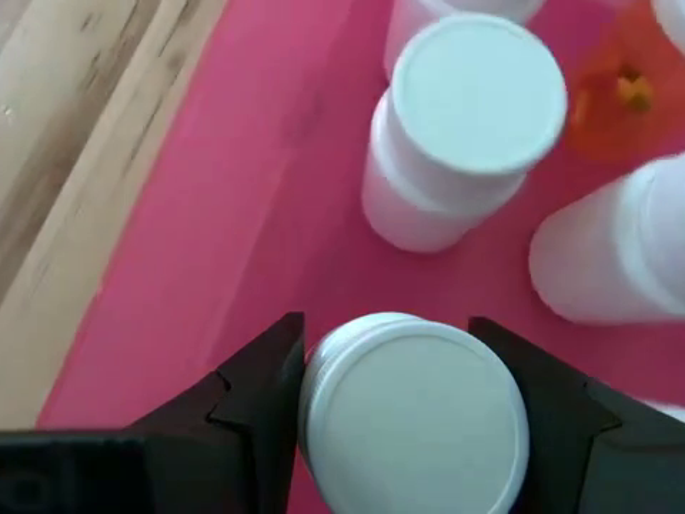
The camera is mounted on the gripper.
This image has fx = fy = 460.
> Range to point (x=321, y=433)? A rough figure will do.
about 7 centimetres
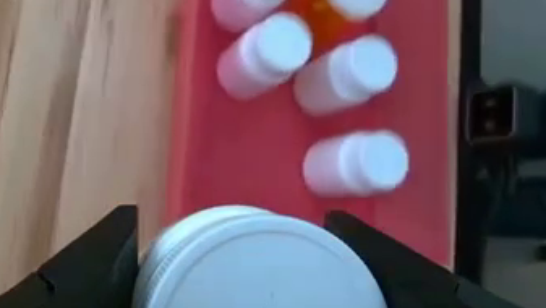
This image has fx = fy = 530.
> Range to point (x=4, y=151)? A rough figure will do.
about 31 centimetres
